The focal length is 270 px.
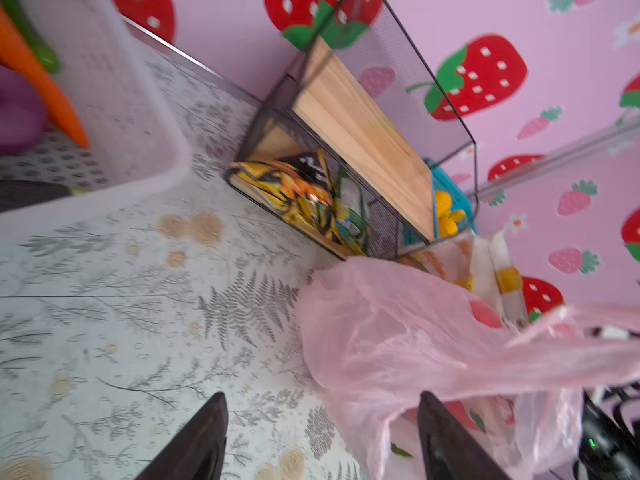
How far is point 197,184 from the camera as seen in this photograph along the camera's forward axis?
1.233 ft

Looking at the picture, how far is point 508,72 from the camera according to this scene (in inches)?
20.04

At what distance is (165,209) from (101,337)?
0.481ft

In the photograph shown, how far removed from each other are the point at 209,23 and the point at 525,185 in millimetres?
854

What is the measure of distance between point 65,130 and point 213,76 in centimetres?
23.8

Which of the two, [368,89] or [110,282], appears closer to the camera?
[110,282]

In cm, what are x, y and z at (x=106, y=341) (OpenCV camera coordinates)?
(-21.0, 9.3, 26.4)

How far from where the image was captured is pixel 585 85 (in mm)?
541

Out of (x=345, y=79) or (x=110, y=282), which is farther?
(x=345, y=79)

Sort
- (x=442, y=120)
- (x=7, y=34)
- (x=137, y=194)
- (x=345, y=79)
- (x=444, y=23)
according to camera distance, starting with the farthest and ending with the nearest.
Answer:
(x=442, y=120) > (x=444, y=23) > (x=345, y=79) > (x=7, y=34) > (x=137, y=194)

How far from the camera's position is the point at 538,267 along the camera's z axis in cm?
71.0

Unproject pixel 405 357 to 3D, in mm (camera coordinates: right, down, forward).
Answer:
(85, 110, 263)

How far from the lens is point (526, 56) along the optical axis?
483 millimetres

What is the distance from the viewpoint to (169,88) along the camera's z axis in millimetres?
392

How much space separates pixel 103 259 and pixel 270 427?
0.885ft

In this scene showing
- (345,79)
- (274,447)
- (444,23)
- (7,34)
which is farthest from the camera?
(444,23)

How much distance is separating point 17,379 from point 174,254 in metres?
0.159

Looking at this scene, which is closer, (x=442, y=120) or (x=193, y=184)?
(x=193, y=184)

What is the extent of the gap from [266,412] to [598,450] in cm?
38.9

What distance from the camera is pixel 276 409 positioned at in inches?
13.92

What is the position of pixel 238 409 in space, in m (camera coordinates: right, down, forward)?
(-0.100, 0.194, 0.323)

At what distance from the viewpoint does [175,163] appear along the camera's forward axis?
25.4 centimetres

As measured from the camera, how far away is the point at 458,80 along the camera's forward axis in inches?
20.50
